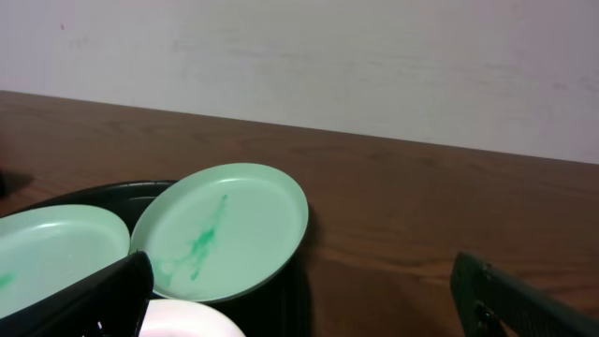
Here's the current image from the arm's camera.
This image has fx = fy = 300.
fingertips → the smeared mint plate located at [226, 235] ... 9 in
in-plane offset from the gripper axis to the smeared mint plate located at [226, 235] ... 3 in left and 5 in down
